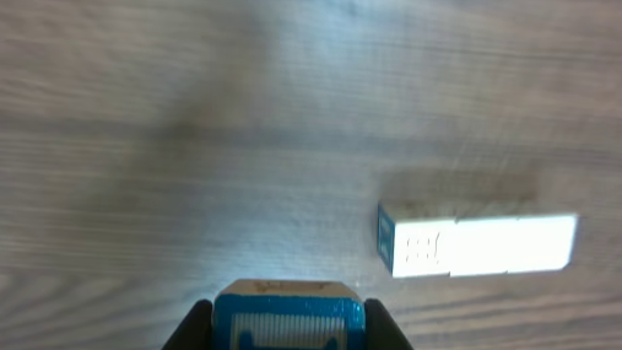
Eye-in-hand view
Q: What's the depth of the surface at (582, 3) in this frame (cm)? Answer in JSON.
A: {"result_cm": 20.7}
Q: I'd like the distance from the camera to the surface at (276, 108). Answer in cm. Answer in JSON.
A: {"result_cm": 20.3}
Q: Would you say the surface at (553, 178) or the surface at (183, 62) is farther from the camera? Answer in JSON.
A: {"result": "surface at (553, 178)"}
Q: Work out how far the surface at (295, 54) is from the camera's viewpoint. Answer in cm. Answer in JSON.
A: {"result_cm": 19.7}
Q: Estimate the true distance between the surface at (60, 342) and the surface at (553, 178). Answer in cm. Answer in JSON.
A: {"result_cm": 30.3}
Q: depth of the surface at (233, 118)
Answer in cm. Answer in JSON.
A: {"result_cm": 20.2}
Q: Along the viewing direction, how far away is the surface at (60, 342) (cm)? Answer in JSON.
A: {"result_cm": 22.6}
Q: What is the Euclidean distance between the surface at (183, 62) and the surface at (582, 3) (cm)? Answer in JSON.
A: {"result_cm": 19.9}
